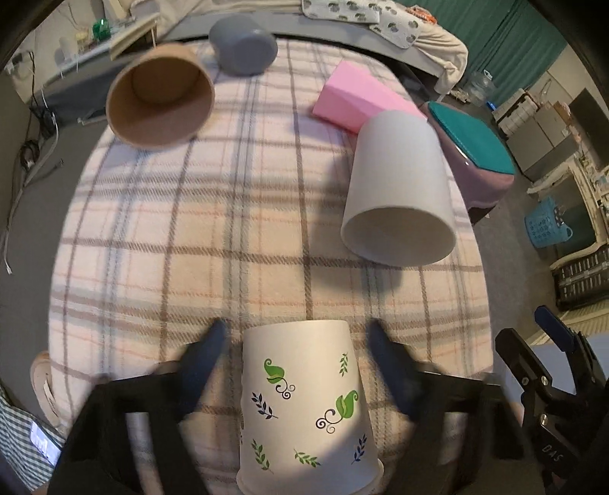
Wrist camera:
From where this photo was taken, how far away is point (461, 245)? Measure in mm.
183 mm

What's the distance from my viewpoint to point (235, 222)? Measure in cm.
15.3 cm

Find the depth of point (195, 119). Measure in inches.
6.4 in

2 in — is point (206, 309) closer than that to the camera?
no

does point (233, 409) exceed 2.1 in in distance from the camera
yes

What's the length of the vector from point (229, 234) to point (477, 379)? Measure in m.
0.243 m

